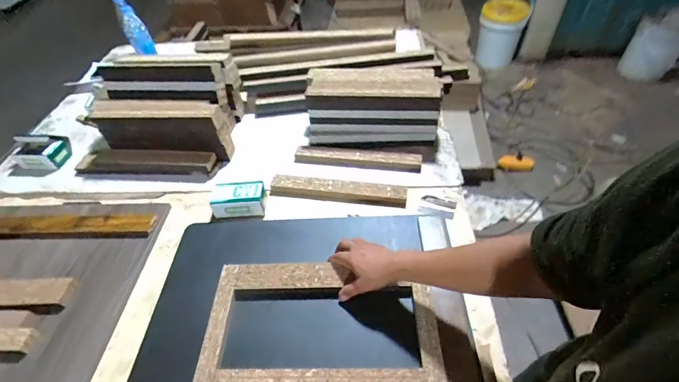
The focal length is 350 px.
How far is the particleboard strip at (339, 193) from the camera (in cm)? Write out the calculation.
Edge pixels: (270, 184), (406, 197)
True size: about 30.8 cm
Size in the image = sqrt((406 - 270)^2 + (197 - 184)^2) = 137 px
Distance = focal length * true size / size in the image = 350 * 30.8 / 137 = 78.7 cm
